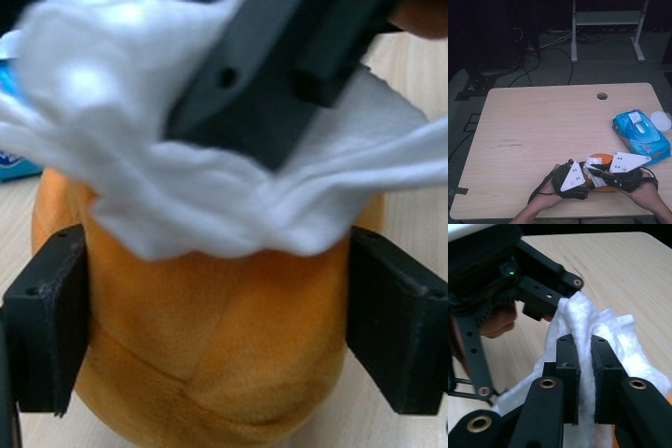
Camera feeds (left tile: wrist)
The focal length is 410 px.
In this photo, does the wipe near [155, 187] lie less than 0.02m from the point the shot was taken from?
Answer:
no
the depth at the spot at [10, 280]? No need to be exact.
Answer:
Maybe 0.23m.
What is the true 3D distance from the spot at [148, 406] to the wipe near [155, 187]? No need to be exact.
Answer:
It comes to 0.05m.
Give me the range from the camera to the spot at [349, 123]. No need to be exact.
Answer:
The camera is 0.06m from the spot at [349, 123].
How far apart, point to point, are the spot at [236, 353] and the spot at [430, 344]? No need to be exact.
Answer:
It comes to 0.03m.
